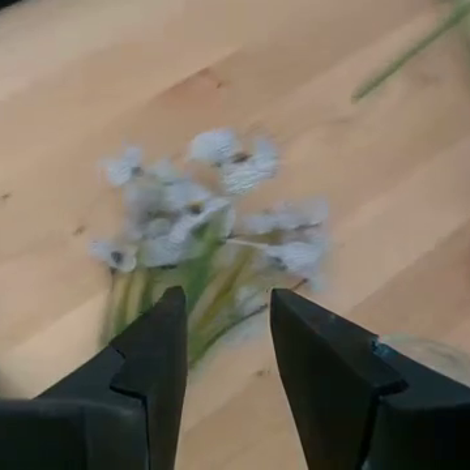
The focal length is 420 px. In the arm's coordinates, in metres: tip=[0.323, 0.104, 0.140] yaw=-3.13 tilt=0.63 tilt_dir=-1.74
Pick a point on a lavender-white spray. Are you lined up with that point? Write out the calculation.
Lavender-white spray: pixel (204, 222)
Where the gripper would land, going straight down: (173, 337)
Offset right in the image ~ 0.020 m
Offset up in the image ~ 0.074 m
Image right, in the arm's axes = (cos(yaw), sin(yaw)) = (cos(-3.13), sin(-3.13)) = (-1.000, -0.012)
Image up, in the arm's axes = (-sin(yaw), cos(yaw)) = (0.012, -1.000)
Move = offset right * image right + offset up * image up = 0.020 * (-1.000, -0.012) + 0.074 * (0.012, -1.000) = (-0.019, -0.074) m
Goal = tip + move = (0.323, 0.104) + (-0.019, -0.074) = (0.304, 0.030) m
Distance to move = sqrt((-0.019)**2 + (-0.074)**2) = 0.076 m
Lined up (within 0.02 m)? 0.076 >= 0.02, so no
